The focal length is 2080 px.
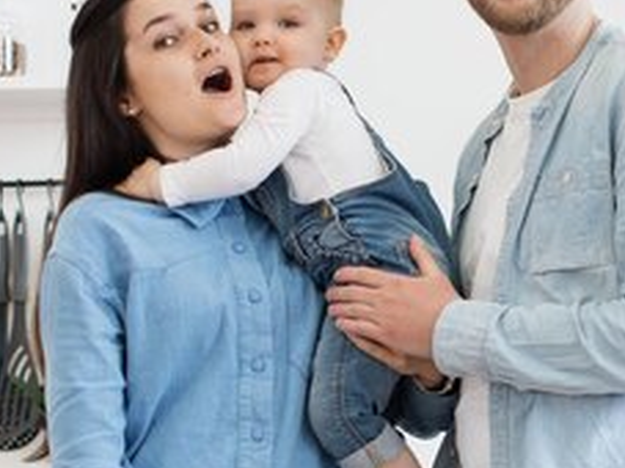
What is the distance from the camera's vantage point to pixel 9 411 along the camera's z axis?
3598mm

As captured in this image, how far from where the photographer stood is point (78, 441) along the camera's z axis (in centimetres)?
247

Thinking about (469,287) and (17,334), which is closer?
(469,287)

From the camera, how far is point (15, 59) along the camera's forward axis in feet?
11.7

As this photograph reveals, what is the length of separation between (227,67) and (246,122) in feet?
0.31

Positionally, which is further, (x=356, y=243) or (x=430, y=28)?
(x=430, y=28)

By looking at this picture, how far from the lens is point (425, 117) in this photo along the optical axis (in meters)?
3.64

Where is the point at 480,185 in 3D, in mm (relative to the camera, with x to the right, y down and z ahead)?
(216, -62, 2675)

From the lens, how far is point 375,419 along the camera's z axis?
8.38 feet

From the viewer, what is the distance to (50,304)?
2.54 meters

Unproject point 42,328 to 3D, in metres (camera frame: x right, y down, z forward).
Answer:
(-0.33, 0.12, 2.59)

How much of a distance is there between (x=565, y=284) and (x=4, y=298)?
1441mm

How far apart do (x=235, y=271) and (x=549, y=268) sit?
0.41 m

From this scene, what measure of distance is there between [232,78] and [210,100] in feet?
0.22

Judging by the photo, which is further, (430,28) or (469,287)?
(430,28)

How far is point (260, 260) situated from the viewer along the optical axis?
8.68 ft

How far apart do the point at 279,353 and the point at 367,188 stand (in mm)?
246

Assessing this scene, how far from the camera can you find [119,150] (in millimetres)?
2691

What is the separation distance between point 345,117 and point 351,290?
296 millimetres

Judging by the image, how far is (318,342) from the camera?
2.61 m

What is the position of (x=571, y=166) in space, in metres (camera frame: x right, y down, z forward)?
(0.30, -0.08, 2.43)
